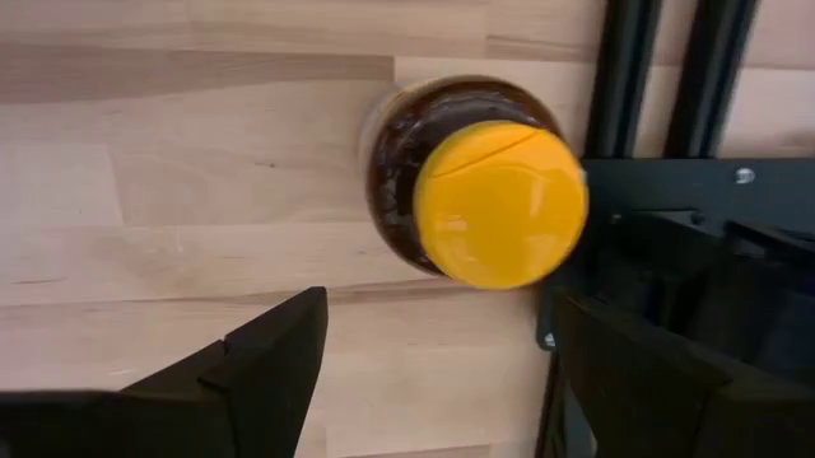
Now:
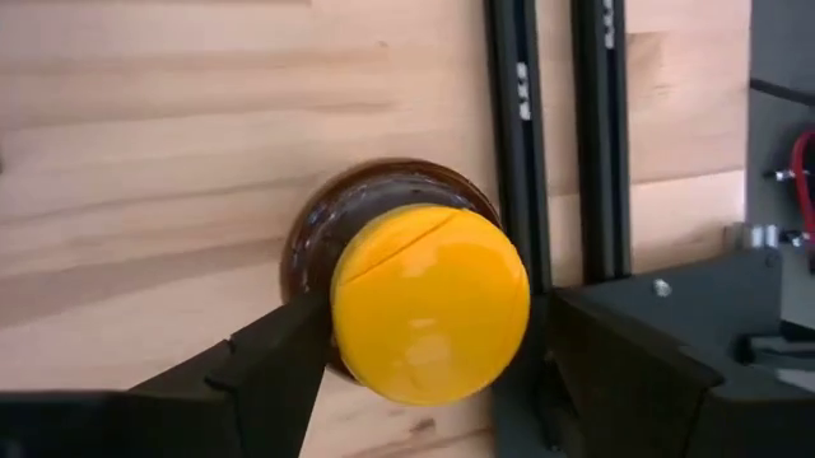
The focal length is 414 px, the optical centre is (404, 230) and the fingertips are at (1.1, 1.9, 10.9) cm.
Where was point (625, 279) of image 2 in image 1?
[709, 160]
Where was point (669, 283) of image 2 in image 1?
[754, 171]
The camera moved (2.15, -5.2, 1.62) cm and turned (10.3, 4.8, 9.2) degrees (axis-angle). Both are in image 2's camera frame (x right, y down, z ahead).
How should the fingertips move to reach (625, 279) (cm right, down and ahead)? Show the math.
In image 1: (709, 160)
Lens distortion: small
Corrected for the turn = (709, 160) rotated by (-10.3, -4.8, -9.2) degrees = (645, 195)
Shift in y = 195 - 279 = -84 px
Pixels from centre = 195 - 230 = -35 px
Depth = (focal length * move down - pixels from centre * move ahead) / shift = (414 * (-5.2) - (-35) * 1.62) / (-84) = (-2152.8 - (-56.7)) / (-84) = -2096.1 / (-84) = 25.0 cm
Right of the camera = (x - centre x) * depth / focal length = (625 - 404) * 25.0 / 414 = 13.3 cm
Down from the camera = (y - centre y) * depth / focal length = (279 - 230) * 25.0 / 414 = 3.0 cm
Offset = (right, down, depth) - fingertips = (13.3, 3.0, 25.0) - (1.1, 1.9, 10.9) = (12.2, 1.1, 14.1) cm
Would the fingertips close on that exact spot? no
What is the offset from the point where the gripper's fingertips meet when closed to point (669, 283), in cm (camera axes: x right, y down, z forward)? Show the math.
In image 1: (754, 171)
Lens distortion: small
Corrected for the turn = (754, 171) rotated by (-10.3, -4.8, -9.2) degrees = (686, 199)
Shift in y = 199 - 283 = -84 px
Pixels from centre = 199 - 230 = -31 px
Depth = (focal length * move down - pixels from centre * move ahead) / shift = (414 * (-5.2) - (-31) * 1.62) / (-84) = (-2152.8 - (-50.22)) / (-84) = -2102.58 / (-84) = 25.0 cm
Right of the camera = (x - centre x) * depth / focal length = (669 - 404) * 25.0 / 414 = 16.0 cm
Down from the camera = (y - centre y) * depth / focal length = (283 - 230) * 25.0 / 414 = 3.2 cm
Offset = (right, down, depth) - fingertips = (16.0, 3.2, 25.0) - (1.1, 1.9, 10.9) = (14.9, 1.3, 14.1) cm
Would the fingertips close on that exact spot? no
